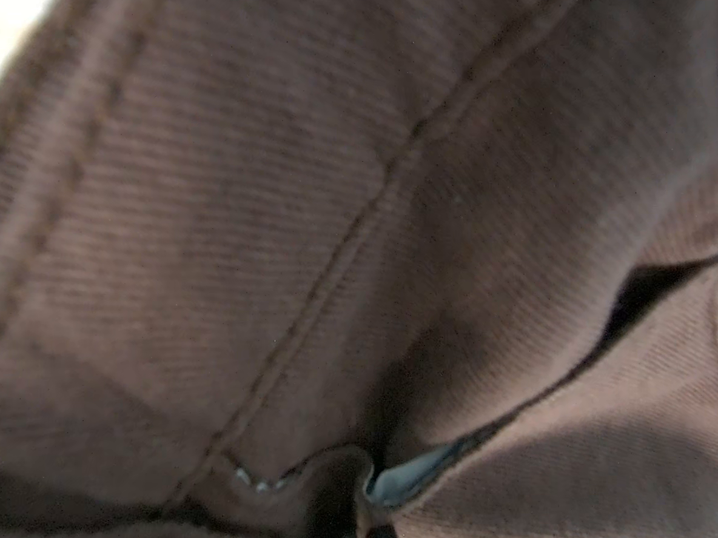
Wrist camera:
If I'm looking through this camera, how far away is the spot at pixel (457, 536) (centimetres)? 10.1 centimetres
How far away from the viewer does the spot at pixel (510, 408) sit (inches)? 3.5 inches
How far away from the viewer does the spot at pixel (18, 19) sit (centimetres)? 5.1 centimetres
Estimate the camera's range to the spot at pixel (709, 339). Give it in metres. 0.101 metres
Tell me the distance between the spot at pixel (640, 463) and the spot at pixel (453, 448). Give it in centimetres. 6.3 centimetres
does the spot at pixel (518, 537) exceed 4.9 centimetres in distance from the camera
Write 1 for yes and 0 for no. 1
